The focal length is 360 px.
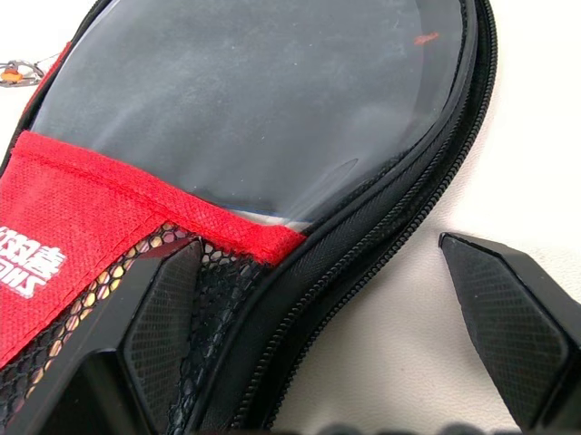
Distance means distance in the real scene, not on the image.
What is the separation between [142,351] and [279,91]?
0.301 feet

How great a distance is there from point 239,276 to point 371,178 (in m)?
0.043

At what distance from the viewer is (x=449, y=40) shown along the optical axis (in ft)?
0.372

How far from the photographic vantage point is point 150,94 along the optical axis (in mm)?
134

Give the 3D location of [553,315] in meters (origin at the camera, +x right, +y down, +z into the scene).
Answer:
(0.047, 0.017, 0.062)

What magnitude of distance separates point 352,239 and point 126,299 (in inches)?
2.07

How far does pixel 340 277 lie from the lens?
9.0cm

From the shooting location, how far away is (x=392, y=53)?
0.385 ft

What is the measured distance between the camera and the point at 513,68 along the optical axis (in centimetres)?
12.1

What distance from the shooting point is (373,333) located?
0.100 meters

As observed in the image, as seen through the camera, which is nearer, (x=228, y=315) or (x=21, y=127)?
(x=228, y=315)

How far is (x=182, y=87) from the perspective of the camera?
5.18 inches

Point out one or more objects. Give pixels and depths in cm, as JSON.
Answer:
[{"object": "zip", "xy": [410, 171], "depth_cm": 9.7}]

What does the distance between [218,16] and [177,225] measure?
89 millimetres

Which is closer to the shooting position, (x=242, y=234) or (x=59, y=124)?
(x=242, y=234)

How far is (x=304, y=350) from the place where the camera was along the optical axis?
10.0cm

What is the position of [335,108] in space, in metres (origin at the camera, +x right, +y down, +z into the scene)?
(0.016, -0.035, 0.115)
